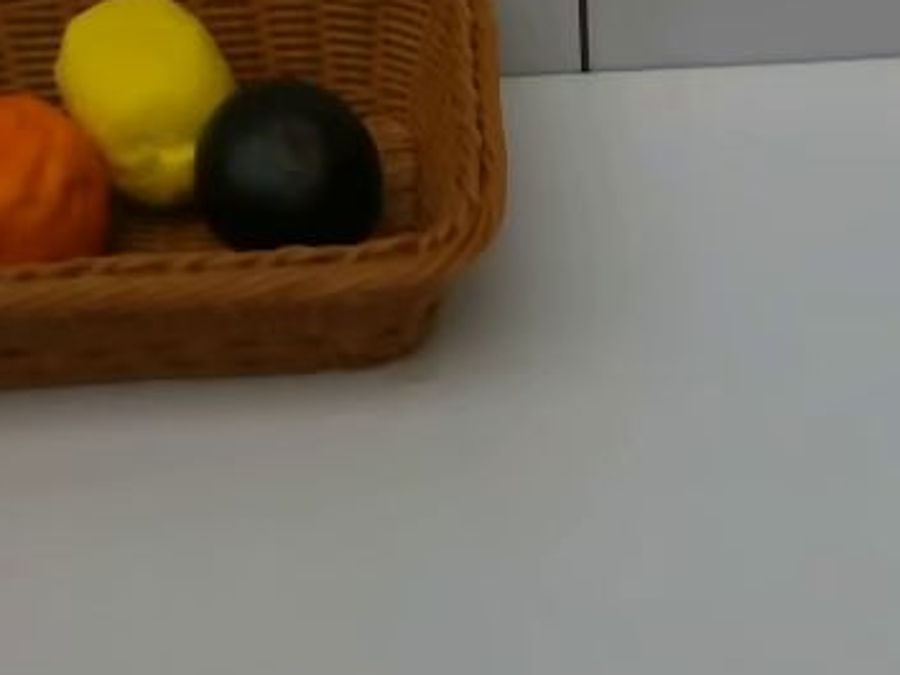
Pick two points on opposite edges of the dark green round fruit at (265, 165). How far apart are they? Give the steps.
Real span: about 6.0 cm
Edges: (197, 165), (378, 165)
Span in pixels = 378 - 197 = 181 px
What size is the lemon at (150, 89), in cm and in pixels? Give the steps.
Real span: about 6.4 cm
Edges: (97, 6), (193, 156)
Span in pixels = sqrt((193 - 97)^2 + (156 - 6)^2) = 178 px
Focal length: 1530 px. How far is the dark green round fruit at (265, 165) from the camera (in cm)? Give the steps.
Distance = focal length * real span / span in pixels = 1530 * 6.0 / 181 = 50.7 cm
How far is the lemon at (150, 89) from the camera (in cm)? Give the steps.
Distance = focal length * real span / span in pixels = 1530 * 6.4 / 178 = 55.0 cm
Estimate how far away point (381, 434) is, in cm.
51.3
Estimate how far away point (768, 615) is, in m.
0.459
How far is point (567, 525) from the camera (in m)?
0.484
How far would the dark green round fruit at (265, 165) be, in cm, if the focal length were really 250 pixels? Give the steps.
Distance = focal length * real span / span in pixels = 250 * 6.0 / 181 = 8.3 cm
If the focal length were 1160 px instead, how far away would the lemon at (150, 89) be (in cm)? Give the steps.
Distance = focal length * real span / span in pixels = 1160 * 6.4 / 178 = 41.7 cm
